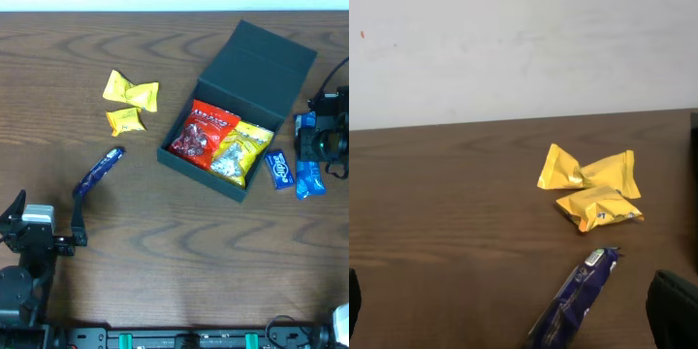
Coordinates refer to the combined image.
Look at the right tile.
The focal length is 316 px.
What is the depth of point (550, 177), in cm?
41.0
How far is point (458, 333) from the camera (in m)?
0.25
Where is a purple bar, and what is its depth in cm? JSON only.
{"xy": [576, 301], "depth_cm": 23.1}
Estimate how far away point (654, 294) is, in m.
0.09
